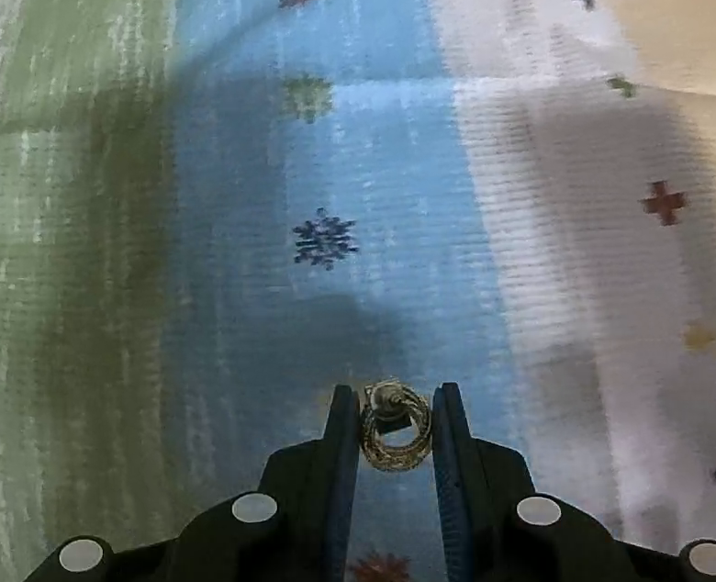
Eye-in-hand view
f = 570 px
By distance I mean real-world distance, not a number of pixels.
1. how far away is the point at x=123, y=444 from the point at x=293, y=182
111 millimetres
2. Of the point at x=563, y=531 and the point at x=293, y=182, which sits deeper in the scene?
The point at x=293, y=182
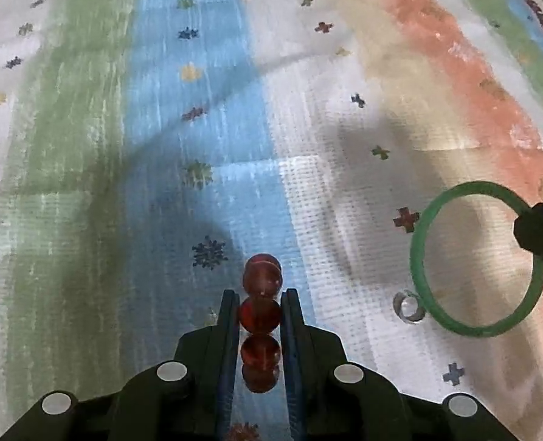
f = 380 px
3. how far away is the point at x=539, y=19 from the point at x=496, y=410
719 millimetres
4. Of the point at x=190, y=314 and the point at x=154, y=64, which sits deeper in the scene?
The point at x=154, y=64
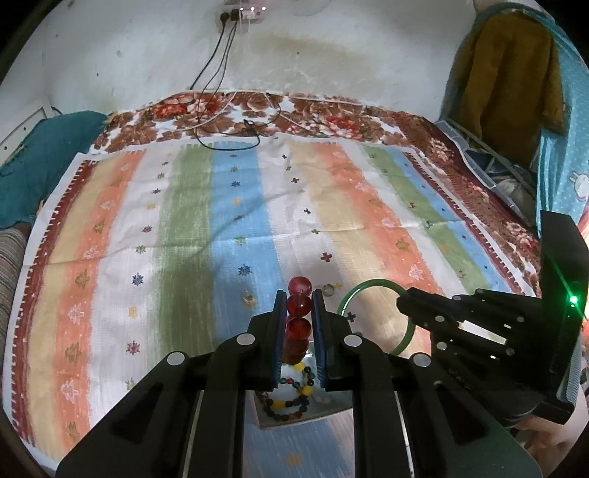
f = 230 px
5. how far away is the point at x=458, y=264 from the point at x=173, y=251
621 millimetres
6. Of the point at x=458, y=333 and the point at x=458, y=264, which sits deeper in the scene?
The point at x=458, y=264
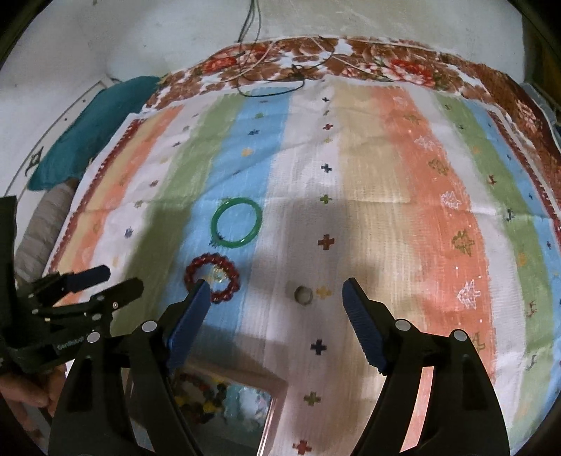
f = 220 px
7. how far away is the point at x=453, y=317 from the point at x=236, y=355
245 millimetres
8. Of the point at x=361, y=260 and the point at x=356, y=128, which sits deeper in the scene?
The point at x=356, y=128
